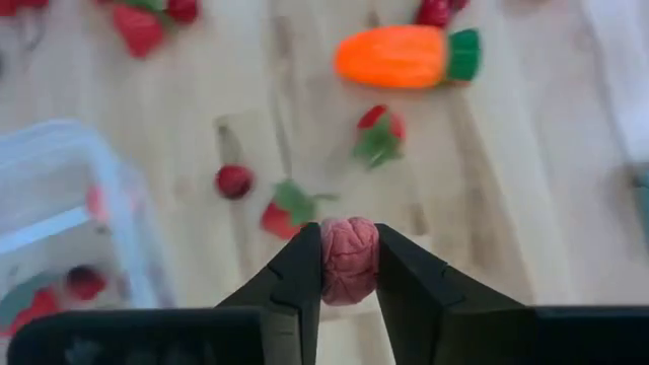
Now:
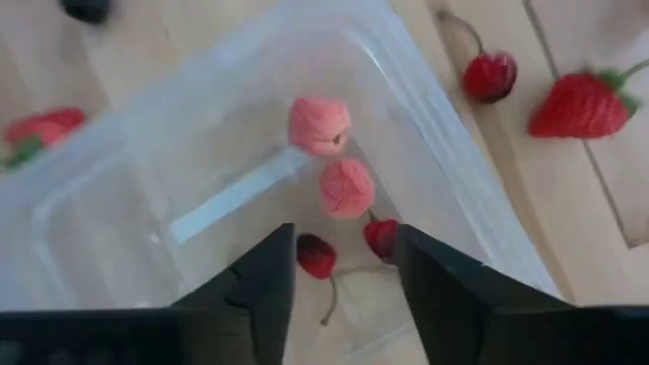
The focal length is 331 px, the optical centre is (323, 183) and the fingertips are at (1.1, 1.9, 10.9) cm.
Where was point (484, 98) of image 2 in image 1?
[229, 196]
